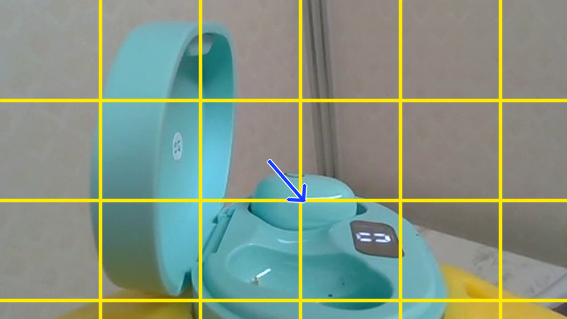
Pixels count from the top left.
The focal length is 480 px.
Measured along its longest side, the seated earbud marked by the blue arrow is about 2.1 centimeters.
